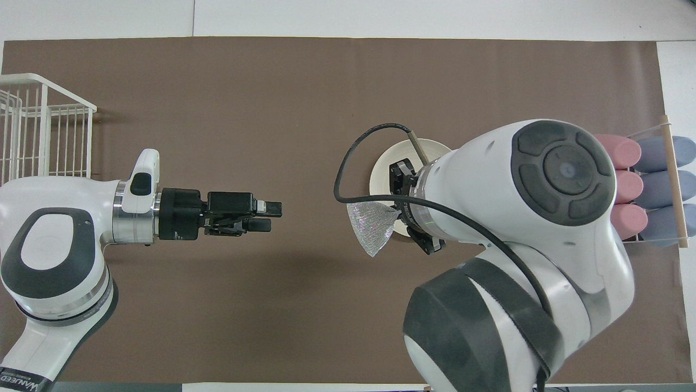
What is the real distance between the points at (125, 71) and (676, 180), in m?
1.185
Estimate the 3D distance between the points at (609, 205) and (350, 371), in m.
0.713
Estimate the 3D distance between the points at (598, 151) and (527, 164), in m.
0.050
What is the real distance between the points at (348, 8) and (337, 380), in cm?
86.9
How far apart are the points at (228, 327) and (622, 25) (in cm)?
117.7
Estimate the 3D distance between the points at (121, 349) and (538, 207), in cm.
90.8
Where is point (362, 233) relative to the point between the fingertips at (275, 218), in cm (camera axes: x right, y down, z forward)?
13.5, 2.1, -4.1
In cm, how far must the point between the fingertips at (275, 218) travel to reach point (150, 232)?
17.5
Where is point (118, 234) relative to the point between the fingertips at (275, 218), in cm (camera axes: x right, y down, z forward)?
-18.4, 1.6, -10.2
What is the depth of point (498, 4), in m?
0.913
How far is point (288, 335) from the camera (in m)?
0.818
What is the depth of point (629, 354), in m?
0.814
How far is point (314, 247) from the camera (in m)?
0.843
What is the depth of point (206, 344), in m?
0.816
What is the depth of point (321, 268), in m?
0.842
